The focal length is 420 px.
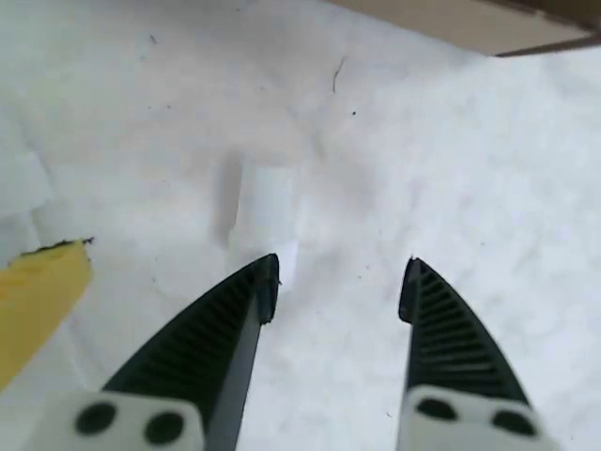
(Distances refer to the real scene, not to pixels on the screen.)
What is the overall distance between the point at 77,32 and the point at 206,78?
41 mm

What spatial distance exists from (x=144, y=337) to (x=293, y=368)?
58mm

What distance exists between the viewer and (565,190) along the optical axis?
0.464 feet

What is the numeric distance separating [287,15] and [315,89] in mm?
22

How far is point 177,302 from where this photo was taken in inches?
6.12

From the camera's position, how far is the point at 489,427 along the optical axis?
73 millimetres

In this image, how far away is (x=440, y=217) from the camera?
0.144 metres

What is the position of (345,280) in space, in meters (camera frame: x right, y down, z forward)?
(0.014, 0.020, 0.152)

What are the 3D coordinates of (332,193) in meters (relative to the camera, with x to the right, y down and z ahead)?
(0.009, -0.011, 0.142)

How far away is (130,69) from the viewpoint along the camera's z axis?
131 millimetres

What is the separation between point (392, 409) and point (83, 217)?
13.6cm

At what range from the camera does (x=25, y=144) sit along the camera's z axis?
0.139 m

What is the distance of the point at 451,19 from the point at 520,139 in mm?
53

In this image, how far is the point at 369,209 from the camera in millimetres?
144

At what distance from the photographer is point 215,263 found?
0.494 feet

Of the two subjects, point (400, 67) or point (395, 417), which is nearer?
point (400, 67)

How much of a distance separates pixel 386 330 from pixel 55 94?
138 millimetres

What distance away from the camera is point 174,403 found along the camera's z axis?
76 mm

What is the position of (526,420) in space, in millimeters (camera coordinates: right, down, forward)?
(38, 34, 74)
